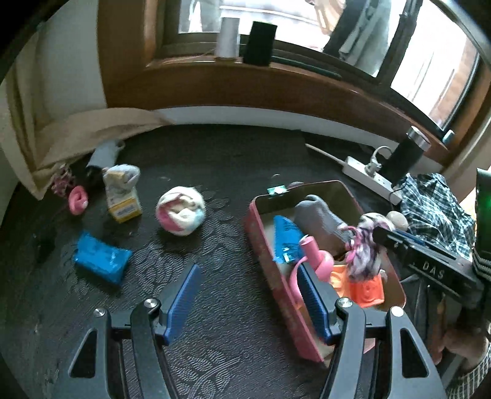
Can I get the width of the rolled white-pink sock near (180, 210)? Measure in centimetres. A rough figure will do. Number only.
7
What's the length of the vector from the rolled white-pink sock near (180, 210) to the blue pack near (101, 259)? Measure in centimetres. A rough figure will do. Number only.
14
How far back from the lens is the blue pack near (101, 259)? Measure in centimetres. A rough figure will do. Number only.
20
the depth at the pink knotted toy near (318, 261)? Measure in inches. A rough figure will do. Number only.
7
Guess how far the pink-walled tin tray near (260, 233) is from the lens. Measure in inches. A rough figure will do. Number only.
9
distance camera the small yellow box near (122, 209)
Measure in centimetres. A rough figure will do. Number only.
23
